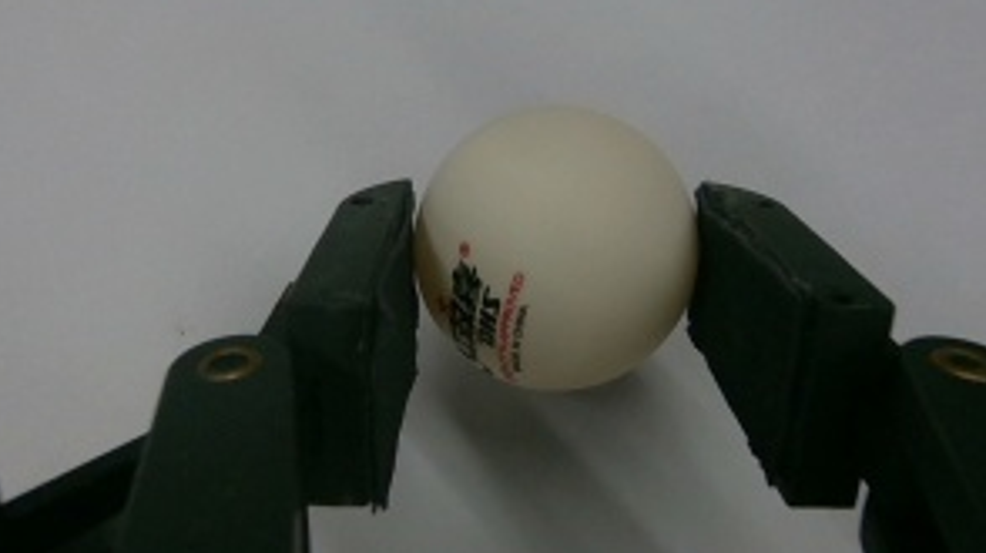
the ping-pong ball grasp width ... 3.4 centimeters.
